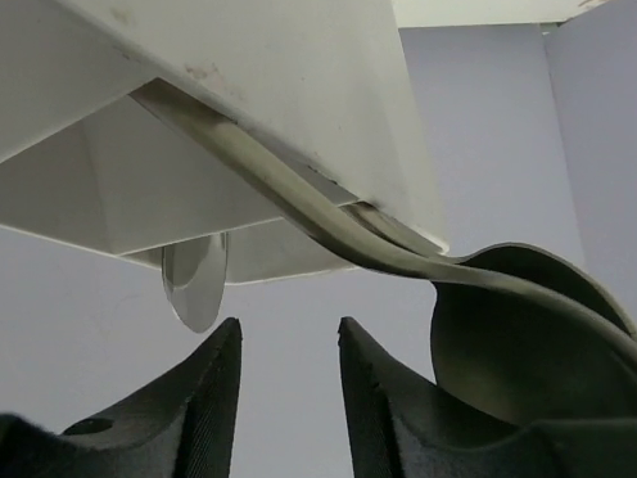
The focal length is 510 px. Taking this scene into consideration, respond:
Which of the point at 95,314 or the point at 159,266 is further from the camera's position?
the point at 95,314

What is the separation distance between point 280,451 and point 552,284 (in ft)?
1.044

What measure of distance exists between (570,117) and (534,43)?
0.262 feet

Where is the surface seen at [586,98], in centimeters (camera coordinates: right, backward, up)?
(25.1, -48.3, 13.2)

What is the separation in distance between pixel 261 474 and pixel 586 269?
378mm

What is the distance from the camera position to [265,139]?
0.277 ft

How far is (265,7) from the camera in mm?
89

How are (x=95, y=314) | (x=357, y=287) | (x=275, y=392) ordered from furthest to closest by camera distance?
(x=357, y=287), (x=275, y=392), (x=95, y=314)

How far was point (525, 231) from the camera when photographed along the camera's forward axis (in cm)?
48.7

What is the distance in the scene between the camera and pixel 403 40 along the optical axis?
1.368 feet

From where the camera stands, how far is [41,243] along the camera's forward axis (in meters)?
0.294

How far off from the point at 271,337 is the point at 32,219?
9.65 inches

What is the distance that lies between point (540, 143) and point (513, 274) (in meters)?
0.445

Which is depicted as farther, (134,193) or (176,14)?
(134,193)

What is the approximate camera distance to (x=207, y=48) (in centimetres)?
7.3

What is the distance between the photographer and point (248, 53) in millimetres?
82

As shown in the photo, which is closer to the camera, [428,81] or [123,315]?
[123,315]

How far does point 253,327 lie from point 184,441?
0.295 m

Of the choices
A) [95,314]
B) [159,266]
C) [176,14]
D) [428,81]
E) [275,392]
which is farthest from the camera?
[428,81]

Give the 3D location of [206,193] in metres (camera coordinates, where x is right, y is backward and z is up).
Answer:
(-0.029, -0.130, 0.012)

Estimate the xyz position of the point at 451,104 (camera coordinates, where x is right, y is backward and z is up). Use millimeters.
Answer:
(115, -444, 116)

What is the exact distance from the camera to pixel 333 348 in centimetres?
38.9

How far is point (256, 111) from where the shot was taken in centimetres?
8.1
